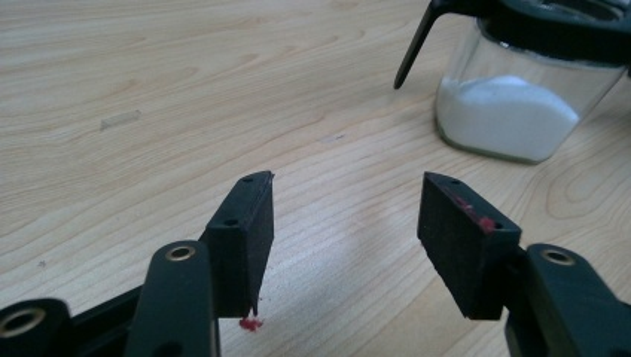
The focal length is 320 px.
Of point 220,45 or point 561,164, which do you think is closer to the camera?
point 561,164

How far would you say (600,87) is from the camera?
16.1 centimetres

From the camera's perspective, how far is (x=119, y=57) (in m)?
0.237

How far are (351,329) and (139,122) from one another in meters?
0.164

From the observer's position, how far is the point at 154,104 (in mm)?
203

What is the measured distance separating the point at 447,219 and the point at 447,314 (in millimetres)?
66

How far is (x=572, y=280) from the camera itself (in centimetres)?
5.8

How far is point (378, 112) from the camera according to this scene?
22.2cm

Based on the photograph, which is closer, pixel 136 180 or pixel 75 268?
pixel 75 268

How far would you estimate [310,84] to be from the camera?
0.780 ft

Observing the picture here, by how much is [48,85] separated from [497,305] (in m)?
0.266

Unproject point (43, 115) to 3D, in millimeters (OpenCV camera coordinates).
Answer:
(-158, -37, 186)

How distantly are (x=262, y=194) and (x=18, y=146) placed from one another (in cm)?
16.3

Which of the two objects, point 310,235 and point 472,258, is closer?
point 472,258

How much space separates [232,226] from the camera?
0.231 ft

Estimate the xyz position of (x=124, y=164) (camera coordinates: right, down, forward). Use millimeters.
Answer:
(-100, -8, 167)

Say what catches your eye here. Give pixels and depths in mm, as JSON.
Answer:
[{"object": "jar", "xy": [523, 104], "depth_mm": 173}]

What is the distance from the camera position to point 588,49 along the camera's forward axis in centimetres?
14.6
